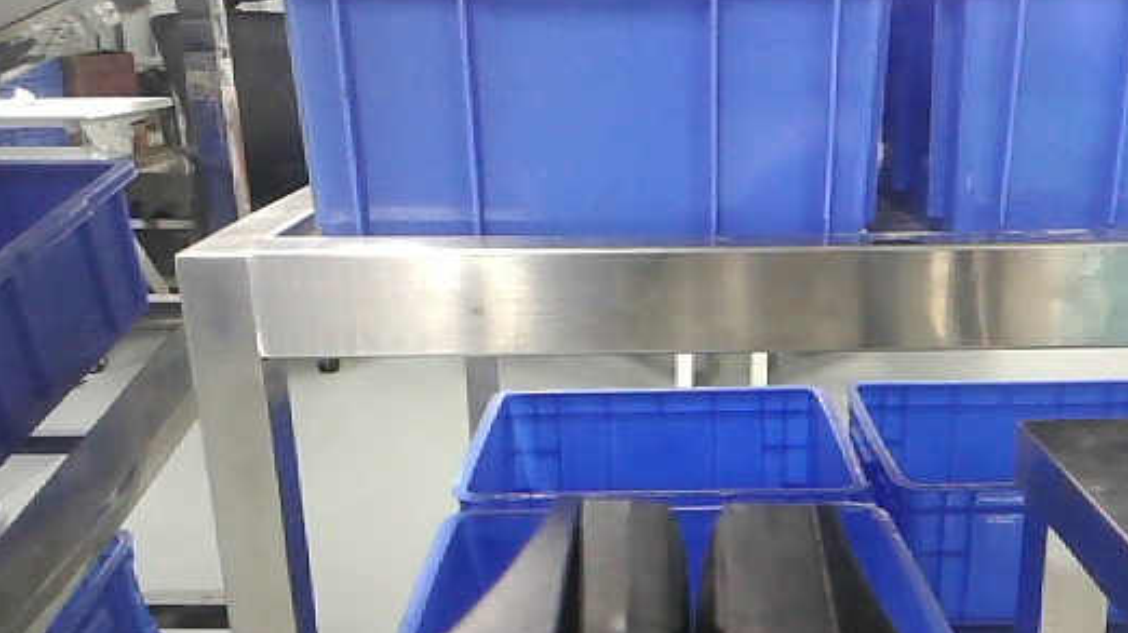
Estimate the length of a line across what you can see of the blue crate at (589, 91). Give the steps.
Physical size ≈ 32.0 cm
Edges: (301, 93), (878, 91)
Size in the image = sqrt((878 - 301)^2 + (93 - 91)^2) = 577 px
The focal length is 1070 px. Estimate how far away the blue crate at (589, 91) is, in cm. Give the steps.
Depth = focal length * physical size / size in the image = 1070 * 32.0 / 577 = 59.3 cm
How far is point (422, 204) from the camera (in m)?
0.620
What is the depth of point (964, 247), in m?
0.572
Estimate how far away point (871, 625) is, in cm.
9.4
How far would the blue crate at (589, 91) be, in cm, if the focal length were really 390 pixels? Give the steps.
Depth = focal length * physical size / size in the image = 390 * 32.0 / 577 = 21.6 cm
